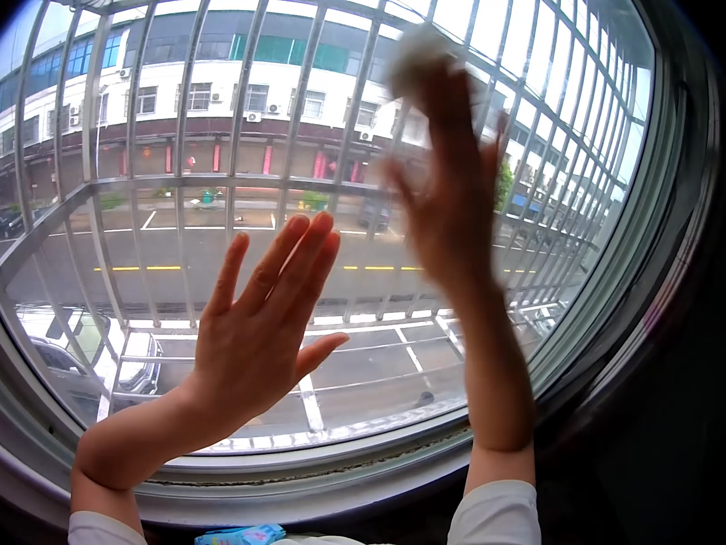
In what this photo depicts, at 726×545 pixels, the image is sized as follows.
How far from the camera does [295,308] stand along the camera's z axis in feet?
0.603

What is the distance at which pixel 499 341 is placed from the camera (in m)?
0.203

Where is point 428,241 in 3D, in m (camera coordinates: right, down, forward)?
(0.041, -0.020, 0.172)

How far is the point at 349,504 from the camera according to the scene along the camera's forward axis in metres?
0.407

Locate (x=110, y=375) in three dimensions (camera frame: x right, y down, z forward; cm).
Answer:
(-64.7, 26.2, 45.4)

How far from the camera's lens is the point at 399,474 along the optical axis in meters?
0.476

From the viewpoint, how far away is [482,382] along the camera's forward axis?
231mm

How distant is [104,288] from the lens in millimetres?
516

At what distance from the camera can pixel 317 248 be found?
0.602 ft

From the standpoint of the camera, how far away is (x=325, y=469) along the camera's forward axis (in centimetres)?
43.1

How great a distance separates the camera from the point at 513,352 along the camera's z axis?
0.210m

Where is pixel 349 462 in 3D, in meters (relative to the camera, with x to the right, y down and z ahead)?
(-0.023, 0.374, 0.457)
